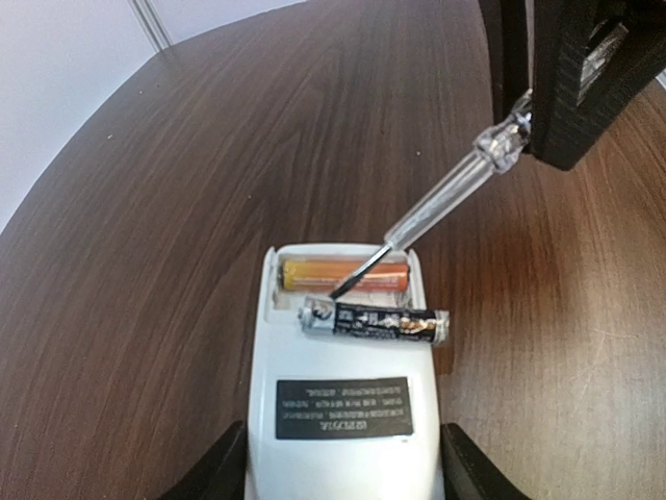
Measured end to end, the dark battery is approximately 0.044 metres.
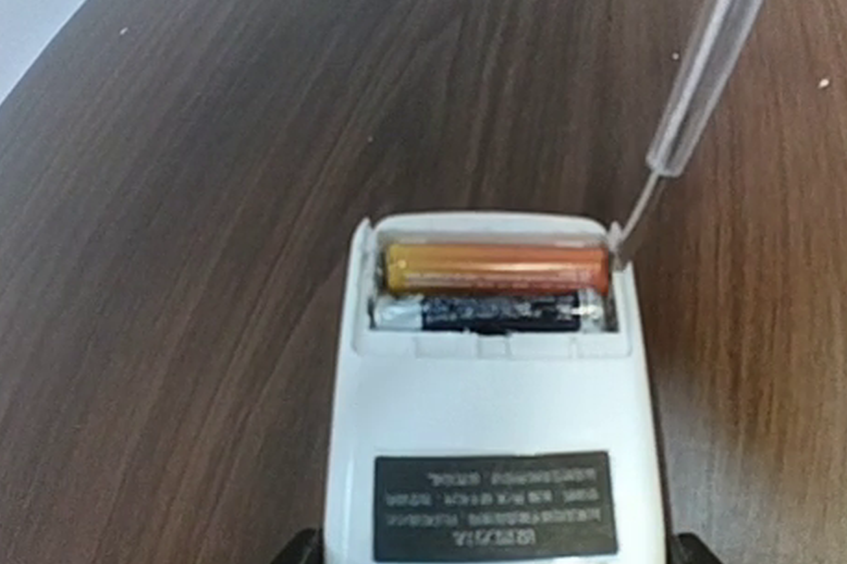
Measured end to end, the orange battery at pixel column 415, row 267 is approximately 0.042 metres.
